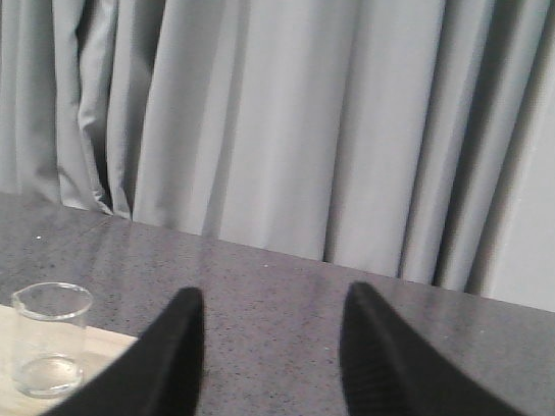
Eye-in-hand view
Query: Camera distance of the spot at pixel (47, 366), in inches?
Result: The depth is 13.5 inches.
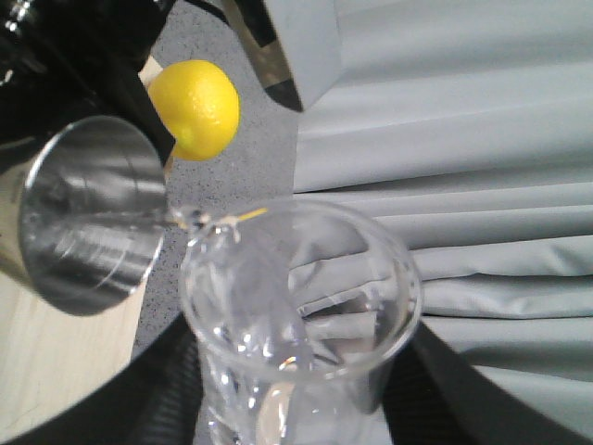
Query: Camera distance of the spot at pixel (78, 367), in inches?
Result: The depth is 10.4 inches.
